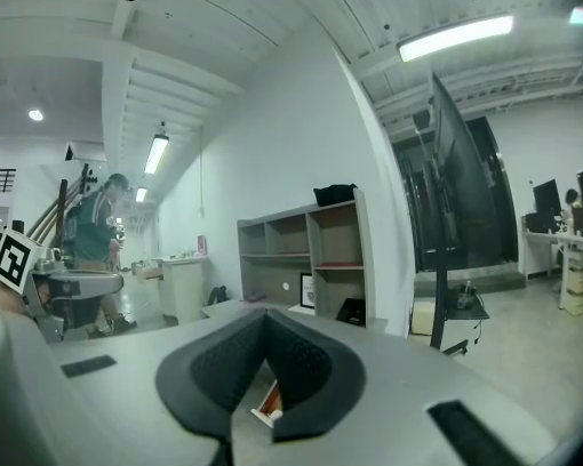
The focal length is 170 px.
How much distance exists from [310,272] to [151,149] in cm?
243.2

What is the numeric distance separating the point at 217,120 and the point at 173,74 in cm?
72.2

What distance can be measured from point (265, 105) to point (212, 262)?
1.65 metres

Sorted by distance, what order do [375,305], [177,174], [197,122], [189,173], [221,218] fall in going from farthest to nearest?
[177,174] > [189,173] > [197,122] > [221,218] > [375,305]

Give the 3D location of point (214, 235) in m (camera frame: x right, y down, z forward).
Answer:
(-0.825, 0.037, 1.722)

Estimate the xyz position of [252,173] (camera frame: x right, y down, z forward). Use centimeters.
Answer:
(-31.1, -48.4, 129.9)

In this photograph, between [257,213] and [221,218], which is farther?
[221,218]

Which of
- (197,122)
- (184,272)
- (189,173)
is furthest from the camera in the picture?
(189,173)

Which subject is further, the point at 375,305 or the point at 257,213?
the point at 257,213

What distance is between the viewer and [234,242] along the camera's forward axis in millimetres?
1476

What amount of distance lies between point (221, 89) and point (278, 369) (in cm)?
230.5

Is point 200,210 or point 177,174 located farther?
point 177,174

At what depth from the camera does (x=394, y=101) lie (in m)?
1.68

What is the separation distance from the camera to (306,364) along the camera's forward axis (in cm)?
7.3

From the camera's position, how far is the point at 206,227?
1847 mm

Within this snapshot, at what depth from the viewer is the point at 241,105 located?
1.37 m

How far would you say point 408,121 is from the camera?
7.340ft

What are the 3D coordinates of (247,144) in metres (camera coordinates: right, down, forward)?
(-0.364, -0.762, 1.325)

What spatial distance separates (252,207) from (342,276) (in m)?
0.84

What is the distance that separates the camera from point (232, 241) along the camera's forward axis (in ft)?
4.93

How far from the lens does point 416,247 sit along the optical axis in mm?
2947

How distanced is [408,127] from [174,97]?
336.3 cm

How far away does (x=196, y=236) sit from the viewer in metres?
2.04
